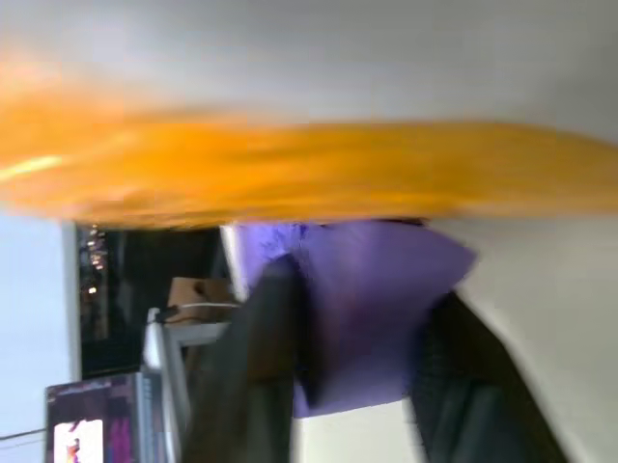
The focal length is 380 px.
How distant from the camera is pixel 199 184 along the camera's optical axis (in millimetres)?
63

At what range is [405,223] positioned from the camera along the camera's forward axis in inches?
2.59

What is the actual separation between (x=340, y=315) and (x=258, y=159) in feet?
0.100

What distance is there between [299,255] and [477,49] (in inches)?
1.89

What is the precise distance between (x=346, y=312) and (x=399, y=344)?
14mm

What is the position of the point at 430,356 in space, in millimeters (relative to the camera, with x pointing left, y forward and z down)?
(-22, 68, 22)

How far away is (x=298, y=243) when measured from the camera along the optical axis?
7.8 cm

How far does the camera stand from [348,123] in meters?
0.059

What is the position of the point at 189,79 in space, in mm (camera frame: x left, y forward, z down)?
(17, 54, -22)

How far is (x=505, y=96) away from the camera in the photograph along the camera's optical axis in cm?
6.7

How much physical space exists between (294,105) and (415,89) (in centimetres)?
2.0

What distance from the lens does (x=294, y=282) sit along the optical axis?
0.242ft

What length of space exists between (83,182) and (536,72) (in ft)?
0.268

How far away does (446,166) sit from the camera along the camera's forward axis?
6.6cm

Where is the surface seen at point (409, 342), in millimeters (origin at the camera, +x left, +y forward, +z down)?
(-19, 72, 21)

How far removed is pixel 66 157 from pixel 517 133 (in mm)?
78

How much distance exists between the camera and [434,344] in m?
0.067

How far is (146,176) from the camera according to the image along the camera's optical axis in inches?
2.44
